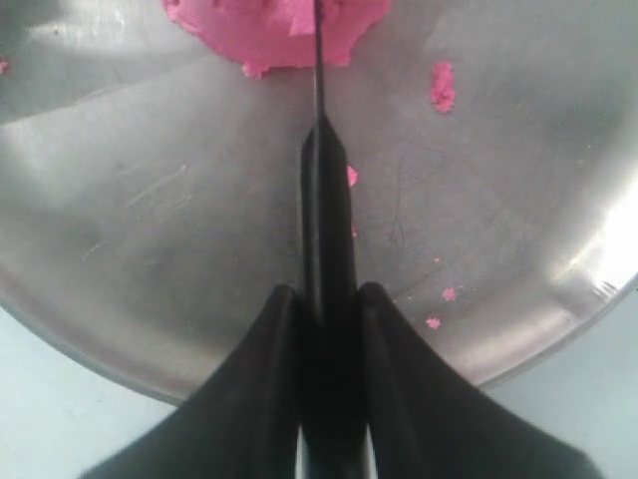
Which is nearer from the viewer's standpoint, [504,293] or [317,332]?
[317,332]

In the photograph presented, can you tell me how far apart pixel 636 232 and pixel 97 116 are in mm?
165

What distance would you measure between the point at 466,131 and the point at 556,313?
0.06m

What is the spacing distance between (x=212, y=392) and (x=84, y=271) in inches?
3.65

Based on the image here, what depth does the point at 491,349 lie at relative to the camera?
0.512ft

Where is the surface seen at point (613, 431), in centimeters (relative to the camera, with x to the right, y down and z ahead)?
(10.2, 7.4, 17.1)

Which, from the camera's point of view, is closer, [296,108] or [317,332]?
[317,332]

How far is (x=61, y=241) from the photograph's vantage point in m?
0.15

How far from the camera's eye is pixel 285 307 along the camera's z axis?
107 millimetres

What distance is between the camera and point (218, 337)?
0.512 ft

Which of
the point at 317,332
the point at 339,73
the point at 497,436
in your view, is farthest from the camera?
the point at 339,73

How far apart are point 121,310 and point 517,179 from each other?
13.0cm

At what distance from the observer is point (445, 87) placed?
0.494 feet

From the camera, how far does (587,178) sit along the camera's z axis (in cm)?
15.4

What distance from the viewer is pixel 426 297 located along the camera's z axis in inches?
6.23

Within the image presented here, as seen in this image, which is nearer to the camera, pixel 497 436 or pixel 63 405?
pixel 497 436

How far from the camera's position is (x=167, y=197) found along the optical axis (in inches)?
5.98

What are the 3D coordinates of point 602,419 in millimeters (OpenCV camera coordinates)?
(98, 70, 171)

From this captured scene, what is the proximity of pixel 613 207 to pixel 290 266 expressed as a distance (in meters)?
0.10

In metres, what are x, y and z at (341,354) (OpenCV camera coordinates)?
(0.005, 0.029, 0.103)

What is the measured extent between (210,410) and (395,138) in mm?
103

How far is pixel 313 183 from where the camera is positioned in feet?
0.38

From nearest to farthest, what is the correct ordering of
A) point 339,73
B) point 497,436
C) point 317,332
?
point 497,436 < point 317,332 < point 339,73
